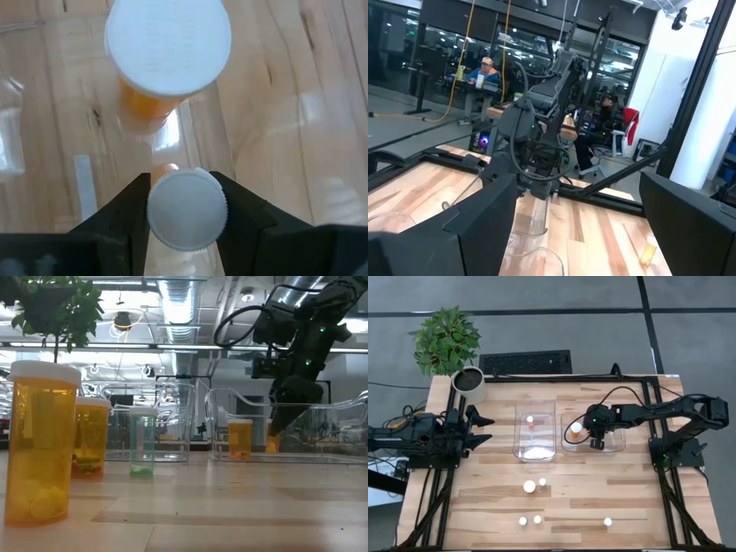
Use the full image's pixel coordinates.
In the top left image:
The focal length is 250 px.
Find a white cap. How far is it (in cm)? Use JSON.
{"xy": [186, 208], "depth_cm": 8.3}
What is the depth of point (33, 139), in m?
0.151
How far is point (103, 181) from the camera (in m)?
0.153
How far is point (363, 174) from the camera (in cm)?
17.6
